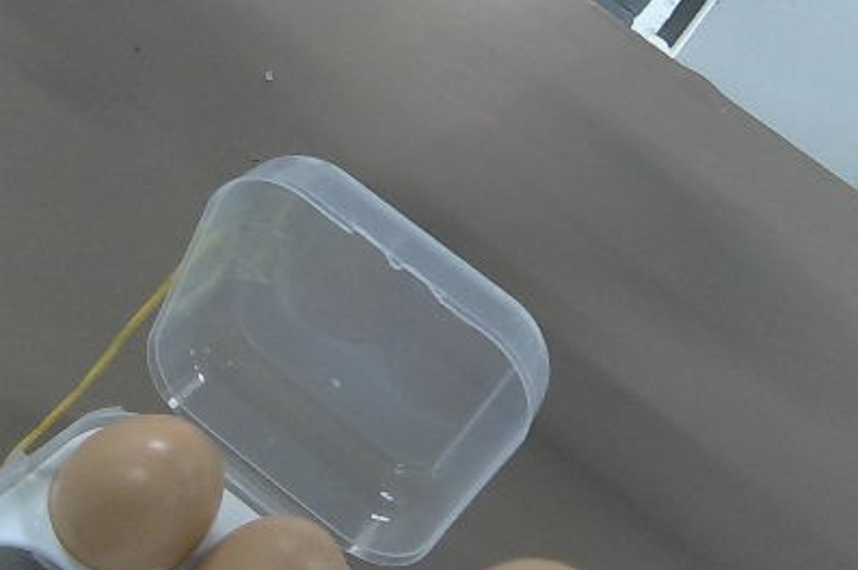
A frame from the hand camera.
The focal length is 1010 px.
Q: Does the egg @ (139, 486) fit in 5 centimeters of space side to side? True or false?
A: true
